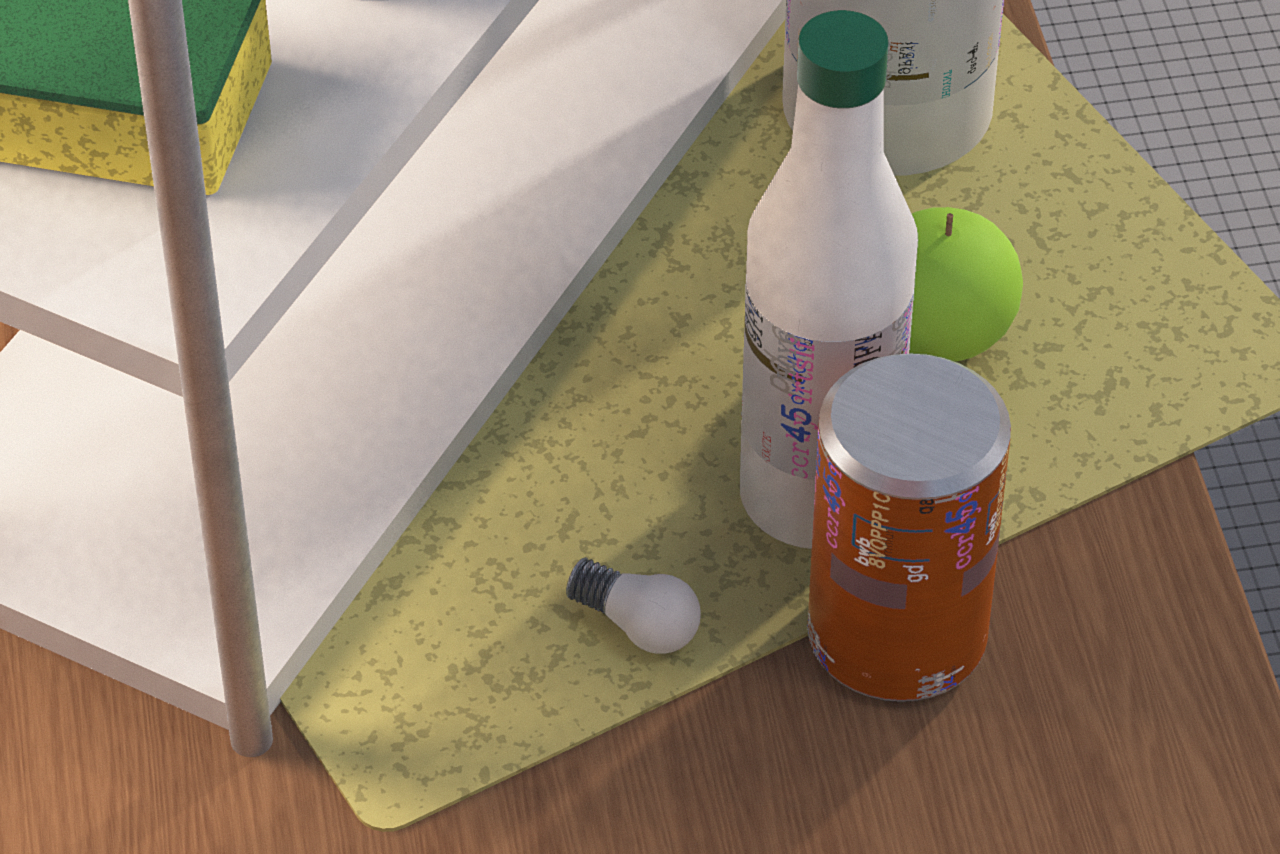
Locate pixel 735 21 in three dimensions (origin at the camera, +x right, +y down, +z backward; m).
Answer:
(0.040, -0.171, -1.571)

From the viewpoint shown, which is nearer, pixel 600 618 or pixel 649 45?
pixel 600 618

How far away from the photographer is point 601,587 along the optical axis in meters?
1.361

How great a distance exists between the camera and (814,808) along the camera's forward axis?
1324 mm

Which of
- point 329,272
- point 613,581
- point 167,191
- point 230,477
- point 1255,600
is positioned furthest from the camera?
point 1255,600

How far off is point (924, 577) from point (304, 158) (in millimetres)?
258

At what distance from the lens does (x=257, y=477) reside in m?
1.404

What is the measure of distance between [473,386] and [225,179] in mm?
207

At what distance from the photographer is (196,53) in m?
1.237

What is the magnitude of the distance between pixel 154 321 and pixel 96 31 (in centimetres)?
10.6

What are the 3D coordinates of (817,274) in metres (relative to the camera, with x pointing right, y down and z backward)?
(0.061, -0.053, -1.292)

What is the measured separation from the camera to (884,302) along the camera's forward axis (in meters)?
1.306

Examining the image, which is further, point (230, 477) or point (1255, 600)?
point (1255, 600)

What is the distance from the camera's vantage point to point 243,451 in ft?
4.636

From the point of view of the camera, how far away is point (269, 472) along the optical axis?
4.613 feet

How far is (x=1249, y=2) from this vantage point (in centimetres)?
292.0

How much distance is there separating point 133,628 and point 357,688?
84 millimetres
